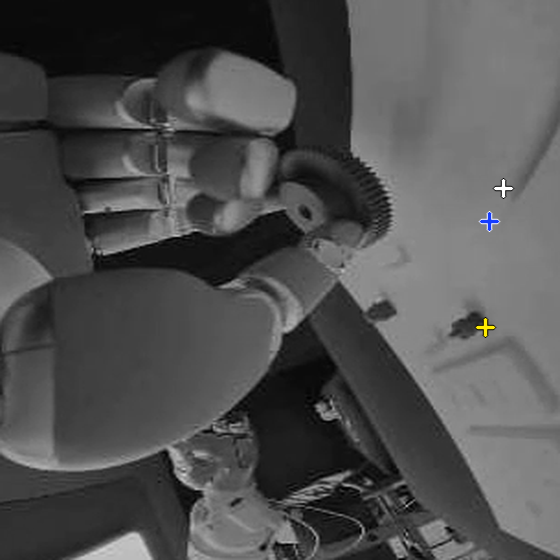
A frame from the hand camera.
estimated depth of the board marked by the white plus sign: 96 mm.
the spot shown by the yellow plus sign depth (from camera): 148 mm.
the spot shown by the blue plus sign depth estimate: 113 mm.
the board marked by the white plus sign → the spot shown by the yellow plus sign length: 93 mm.
